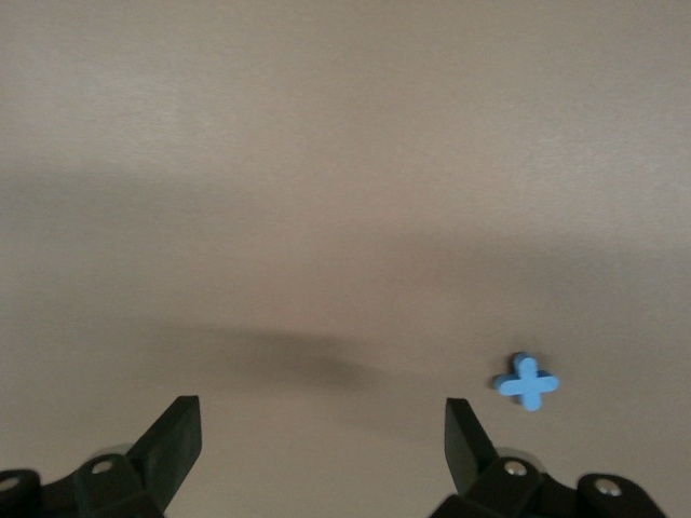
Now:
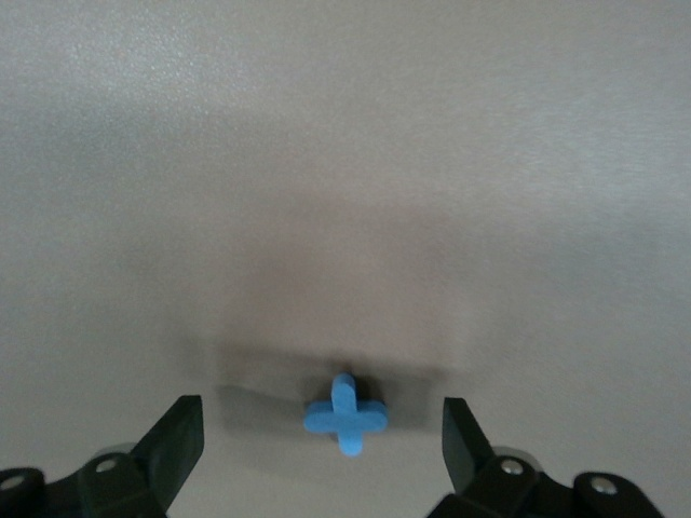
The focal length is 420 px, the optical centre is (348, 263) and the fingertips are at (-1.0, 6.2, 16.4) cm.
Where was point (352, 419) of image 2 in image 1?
[533, 383]
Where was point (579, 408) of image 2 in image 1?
out of view
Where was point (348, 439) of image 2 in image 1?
[530, 399]
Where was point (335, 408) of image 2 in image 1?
[522, 376]
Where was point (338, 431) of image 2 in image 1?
[524, 393]
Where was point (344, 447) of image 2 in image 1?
[528, 405]
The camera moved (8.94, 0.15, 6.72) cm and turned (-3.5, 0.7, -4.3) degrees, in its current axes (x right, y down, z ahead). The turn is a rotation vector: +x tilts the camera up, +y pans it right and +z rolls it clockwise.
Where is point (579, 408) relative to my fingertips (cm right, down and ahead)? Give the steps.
Same point in image 1: out of view, so can't triangulate
Depth ≈ 15.5 cm
Right of the camera = (x − centre x) × depth ÷ focal length = (579 − 348) × 15.5 ÷ 420 = 8.5 cm
Down from the camera = (y − centre y) × depth ÷ focal length = (408 − 263) × 15.5 ÷ 420 = 5.4 cm
Offset = (right, down, depth) − fingertips = (8.5, 5.4, 15.5) − (-1.0, 6.2, 16.4) = (9.5, -0.8, -0.9) cm
Is that point where the fingertips would close? no
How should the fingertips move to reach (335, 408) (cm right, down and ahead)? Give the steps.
Same point in image 1: (522, 376)
Lens distortion: small
Without the rotation = (522, 376) rotated by (3.5, -0.7, 4.3) degrees = (506, 361)
Parallax in x = 506 − 335 = 171 px
Pixels from centre = 506 − 348 = 158 px
Depth = (focal length × move right − pixels from centre × move ahead) ÷ parallax = (420 × 8.94 − 158 × 6.72) ÷ 171 = (3754.8 − 1061.76) ÷ 171 = 2693.04 ÷ 171 = 15.7 cm
Right of the camera = (x − centre x) × depth ÷ focal length = (335 − 348) × 15.7 ÷ 420 = -0.5 cm
Down from the camera = (y − centre y) × depth ÷ focal length = (408 − 263) × 15.7 ÷ 420 = 5.4 cm
Offset = (right, down, depth) − fingertips = (-0.5, 5.4, 15.7) − (-1.0, 6.2, 16.4) = (0.5, -0.8, -0.7) cm
Is that point where the fingertips would close? yes
